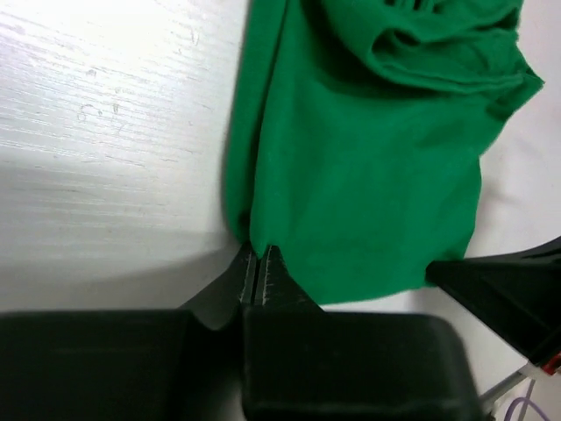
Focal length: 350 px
Camera-to-point <150, 108> range, in cm?
11.3 cm.
Where along the depth axis is the green cloth seen at <368, 175>, counting from the camera, in cm?
18.6 cm.
Can you see whether point <174, 136> or point <330, 184> is farther from the camera?
Point <330, 184>.
need distance point <150, 108> to the green cloth seen at <368, 175>
In cm, please.
11.9 cm.
At what distance from the camera does point <67, 53> appear, in cm?
9.5 cm.
